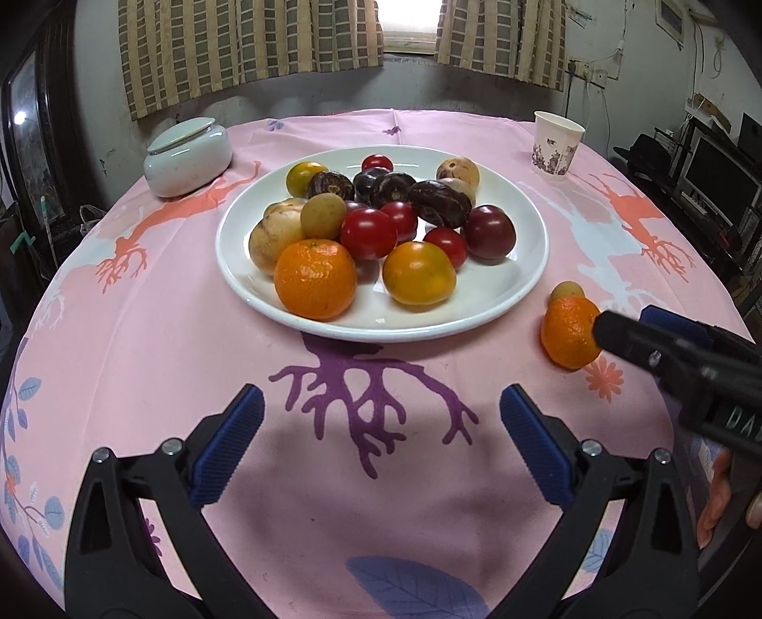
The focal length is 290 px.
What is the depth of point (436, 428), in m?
0.14
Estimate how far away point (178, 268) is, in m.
0.21
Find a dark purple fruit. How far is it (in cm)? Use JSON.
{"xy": [437, 203], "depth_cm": 17.5}
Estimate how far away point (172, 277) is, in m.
0.20
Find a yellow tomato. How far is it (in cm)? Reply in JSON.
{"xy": [419, 274], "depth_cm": 15.5}
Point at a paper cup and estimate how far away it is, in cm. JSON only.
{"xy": [556, 134], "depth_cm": 27.2}
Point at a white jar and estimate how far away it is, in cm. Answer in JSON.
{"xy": [191, 153], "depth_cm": 28.1}
